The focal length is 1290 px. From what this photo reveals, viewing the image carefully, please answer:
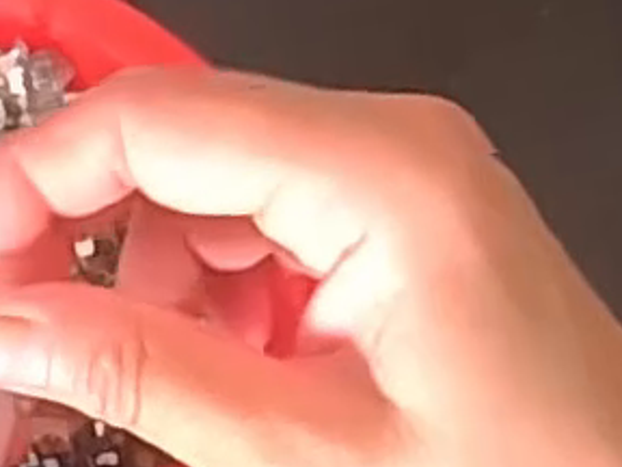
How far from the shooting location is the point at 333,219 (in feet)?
0.620

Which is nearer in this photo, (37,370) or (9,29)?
(37,370)

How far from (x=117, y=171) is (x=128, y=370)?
3.1 cm

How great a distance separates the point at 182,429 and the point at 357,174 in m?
0.047

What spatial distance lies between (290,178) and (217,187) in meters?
0.012

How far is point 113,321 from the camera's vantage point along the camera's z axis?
0.199 metres

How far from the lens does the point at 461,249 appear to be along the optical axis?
186 millimetres

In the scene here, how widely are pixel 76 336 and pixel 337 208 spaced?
46mm

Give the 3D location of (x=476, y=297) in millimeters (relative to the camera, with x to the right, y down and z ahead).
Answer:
(23, 9, 187)

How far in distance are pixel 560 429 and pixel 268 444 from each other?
41 mm

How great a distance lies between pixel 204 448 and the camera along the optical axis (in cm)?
19.4

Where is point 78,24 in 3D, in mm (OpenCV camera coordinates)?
(-56, -51, 308)

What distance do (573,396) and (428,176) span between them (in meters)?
0.038

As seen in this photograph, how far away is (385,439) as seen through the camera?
0.616 feet

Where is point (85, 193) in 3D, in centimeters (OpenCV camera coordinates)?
(-3.5, -0.6, 20.1)

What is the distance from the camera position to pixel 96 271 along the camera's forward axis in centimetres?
22.5

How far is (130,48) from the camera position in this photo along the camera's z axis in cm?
30.7

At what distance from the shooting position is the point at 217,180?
193 mm

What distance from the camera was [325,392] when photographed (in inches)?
7.60

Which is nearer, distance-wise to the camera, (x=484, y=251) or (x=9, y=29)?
(x=484, y=251)
